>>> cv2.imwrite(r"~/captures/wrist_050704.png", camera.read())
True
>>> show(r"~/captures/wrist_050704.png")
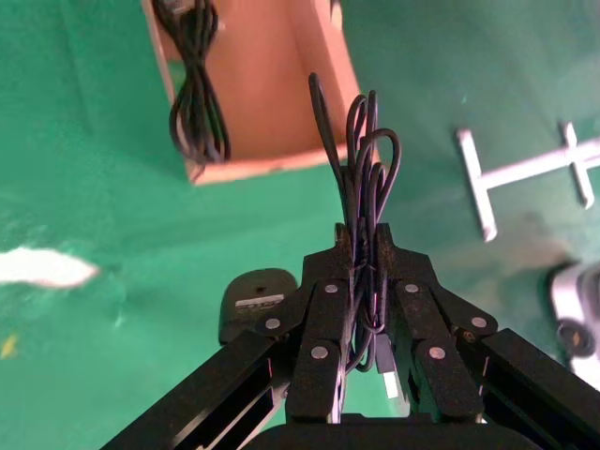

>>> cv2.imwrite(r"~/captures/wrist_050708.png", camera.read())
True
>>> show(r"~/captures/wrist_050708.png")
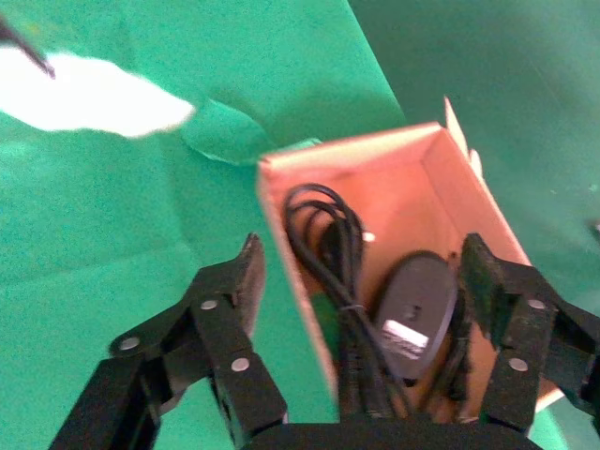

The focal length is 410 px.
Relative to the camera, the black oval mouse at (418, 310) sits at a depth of 343mm.
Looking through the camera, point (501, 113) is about 1278mm away.
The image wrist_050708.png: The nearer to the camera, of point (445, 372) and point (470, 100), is point (445, 372).
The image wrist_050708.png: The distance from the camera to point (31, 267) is 311mm.
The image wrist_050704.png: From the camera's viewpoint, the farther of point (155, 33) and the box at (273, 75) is the box at (273, 75).
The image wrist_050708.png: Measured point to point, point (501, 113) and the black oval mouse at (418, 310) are 1172mm apart.
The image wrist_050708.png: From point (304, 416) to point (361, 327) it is 77mm.
